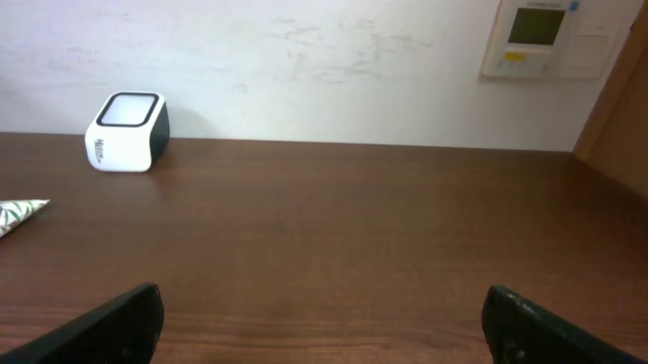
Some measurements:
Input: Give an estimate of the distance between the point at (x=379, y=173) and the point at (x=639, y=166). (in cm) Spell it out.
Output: forty-five centimetres
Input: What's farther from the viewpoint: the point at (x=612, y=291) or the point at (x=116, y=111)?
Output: the point at (x=116, y=111)
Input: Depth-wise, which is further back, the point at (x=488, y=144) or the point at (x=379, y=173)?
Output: the point at (x=488, y=144)
